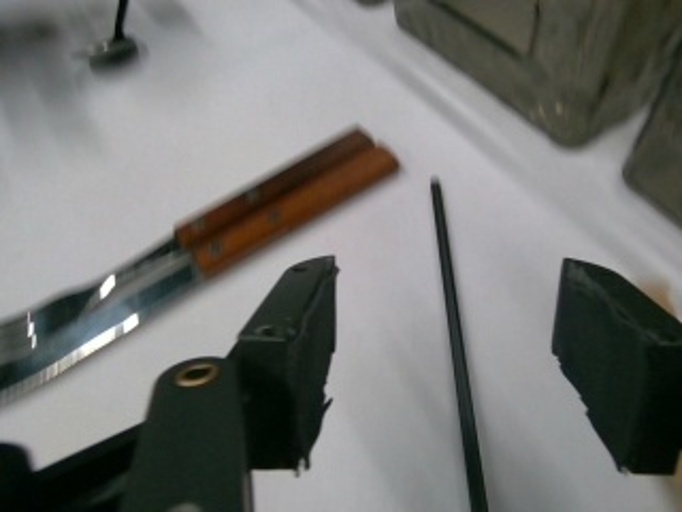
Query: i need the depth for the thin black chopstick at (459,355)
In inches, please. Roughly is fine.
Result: 7
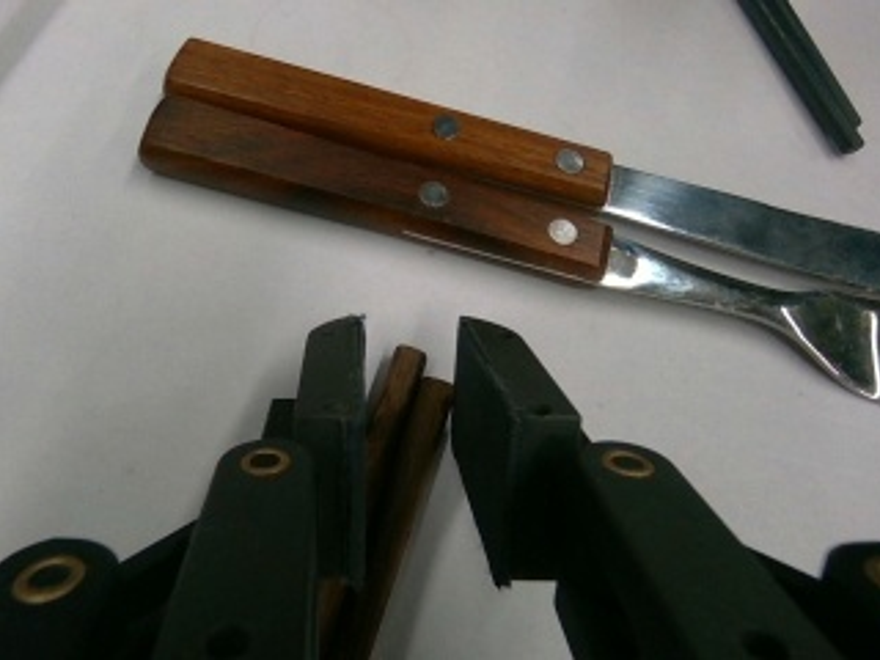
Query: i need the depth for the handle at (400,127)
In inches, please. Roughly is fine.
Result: 5
